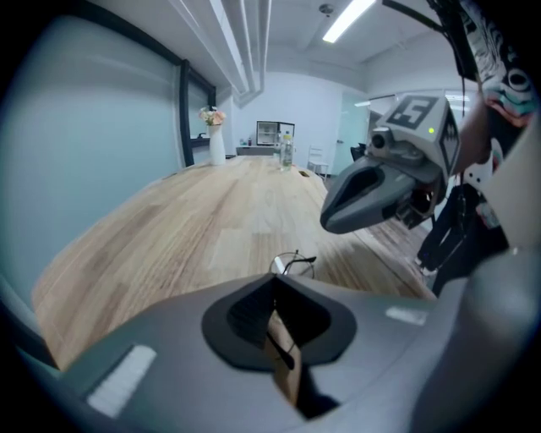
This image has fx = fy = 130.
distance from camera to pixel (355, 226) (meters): 0.121
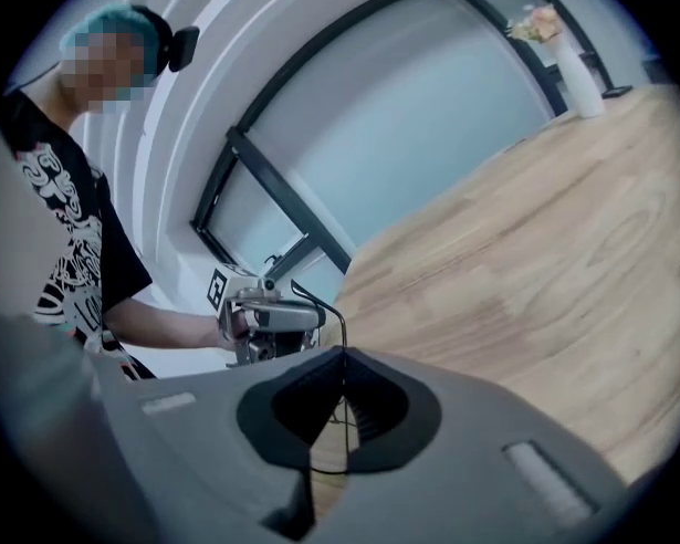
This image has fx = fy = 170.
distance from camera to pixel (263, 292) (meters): 0.253
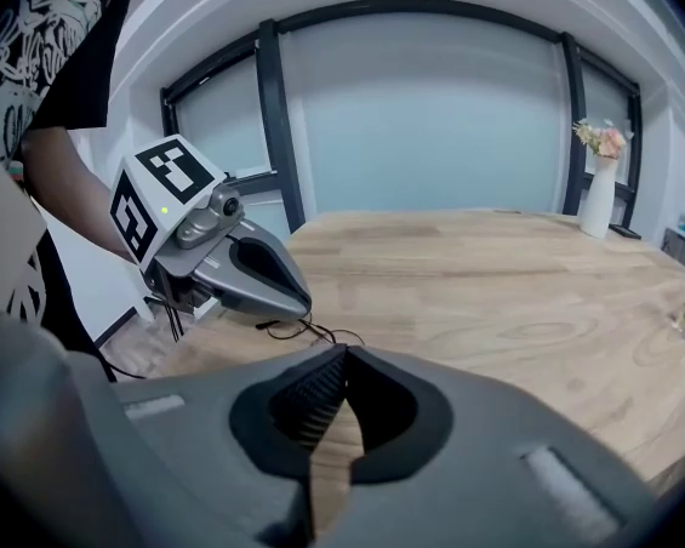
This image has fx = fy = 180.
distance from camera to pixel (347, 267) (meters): 0.312
